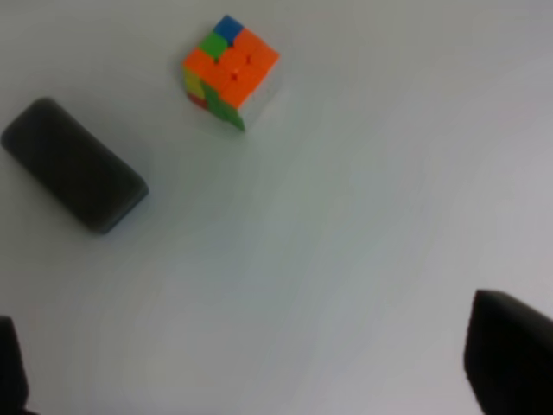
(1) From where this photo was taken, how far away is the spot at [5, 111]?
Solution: About 44.5 centimeters.
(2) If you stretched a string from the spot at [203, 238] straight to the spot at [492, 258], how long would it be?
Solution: About 23.3 centimeters.
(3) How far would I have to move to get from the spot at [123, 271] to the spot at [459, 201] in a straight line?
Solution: About 27.7 centimeters.
